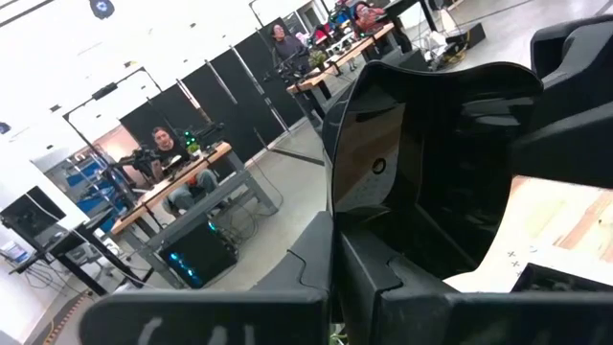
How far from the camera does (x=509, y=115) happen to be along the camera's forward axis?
0.394 feet

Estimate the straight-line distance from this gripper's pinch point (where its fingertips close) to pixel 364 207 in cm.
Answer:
2.1

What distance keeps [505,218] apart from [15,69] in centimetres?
526.8

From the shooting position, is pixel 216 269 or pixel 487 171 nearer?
pixel 487 171

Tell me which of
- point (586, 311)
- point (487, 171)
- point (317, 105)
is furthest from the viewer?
point (317, 105)

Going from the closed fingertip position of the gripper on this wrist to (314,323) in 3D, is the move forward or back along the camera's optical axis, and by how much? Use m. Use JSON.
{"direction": "back", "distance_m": 0.074}

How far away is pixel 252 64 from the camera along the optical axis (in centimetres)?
421.9

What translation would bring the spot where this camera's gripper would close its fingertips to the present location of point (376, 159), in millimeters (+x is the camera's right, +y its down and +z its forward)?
(17, -25, 12)

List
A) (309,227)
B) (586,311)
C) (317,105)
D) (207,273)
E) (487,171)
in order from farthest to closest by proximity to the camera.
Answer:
(317,105) > (207,273) > (487,171) > (309,227) > (586,311)

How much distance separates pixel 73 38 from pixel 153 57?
36.98 inches

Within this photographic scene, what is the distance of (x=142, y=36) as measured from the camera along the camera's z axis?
4.029 m

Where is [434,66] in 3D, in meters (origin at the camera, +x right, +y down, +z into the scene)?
(1.520, -1.309, 3.718)

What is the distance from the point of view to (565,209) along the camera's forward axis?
1.453 feet

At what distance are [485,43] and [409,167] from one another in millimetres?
4390

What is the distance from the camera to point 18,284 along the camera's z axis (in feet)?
12.910

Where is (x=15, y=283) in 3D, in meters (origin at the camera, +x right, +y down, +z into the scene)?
(-3.737, 1.381, 3.920)

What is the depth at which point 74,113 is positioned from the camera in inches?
124.94

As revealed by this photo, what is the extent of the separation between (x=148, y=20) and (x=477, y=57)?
4.106 m

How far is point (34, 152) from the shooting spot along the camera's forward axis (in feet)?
13.384

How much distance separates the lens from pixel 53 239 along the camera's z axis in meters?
2.802

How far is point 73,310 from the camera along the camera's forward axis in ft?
12.173

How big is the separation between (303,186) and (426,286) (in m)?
3.066

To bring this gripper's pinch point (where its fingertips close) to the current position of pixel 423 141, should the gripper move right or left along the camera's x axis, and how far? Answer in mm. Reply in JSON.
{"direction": "right", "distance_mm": 38}

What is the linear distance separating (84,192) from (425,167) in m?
5.890

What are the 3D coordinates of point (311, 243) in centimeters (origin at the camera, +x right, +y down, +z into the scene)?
(0.1, 1.8, 7.9)

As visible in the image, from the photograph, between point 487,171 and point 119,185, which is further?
point 119,185

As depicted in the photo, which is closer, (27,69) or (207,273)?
(207,273)
